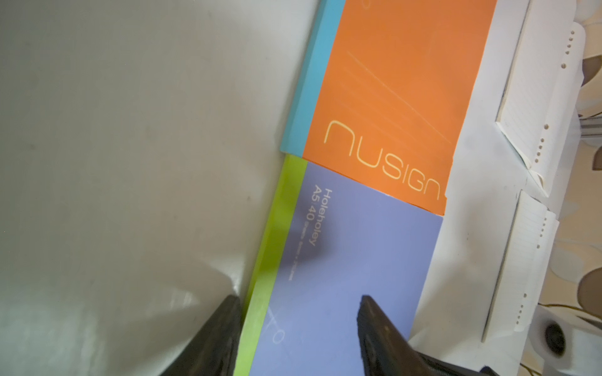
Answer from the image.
distance camera the surface at [153, 176]
Reply in plain English.
Answer:
Maybe 0.074 m.
What depth does the camera see the surface at [287, 348] at? Reply in plain English.
Answer:
I'd say 0.118 m.
How far away does the surface at [95, 116] sit from the point where this was shot? Reply in plain English.
Answer:
Roughly 0.064 m from the viewpoint.
Could you estimate how far the surface at [508, 165] is from the camera? Reply in plain English.
Answer:
0.254 m.
Estimate the camera's range to the surface at [397, 305]. Reply in plain English.
Answer:
0.166 m from the camera.
